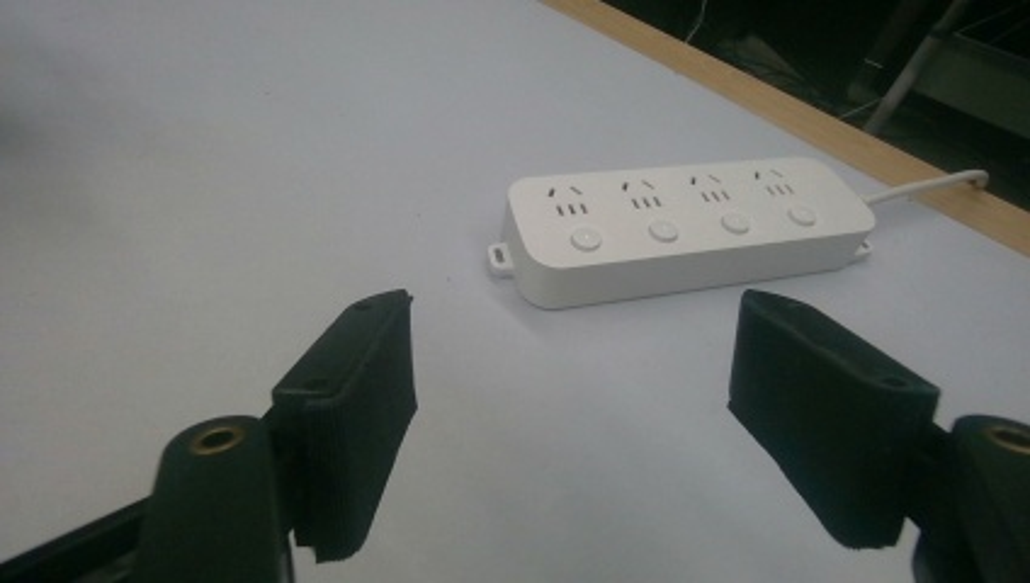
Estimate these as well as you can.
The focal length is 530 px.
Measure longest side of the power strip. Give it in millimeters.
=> Approximately 210 millimeters.
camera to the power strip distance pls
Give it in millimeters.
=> The depth is 262 millimeters.
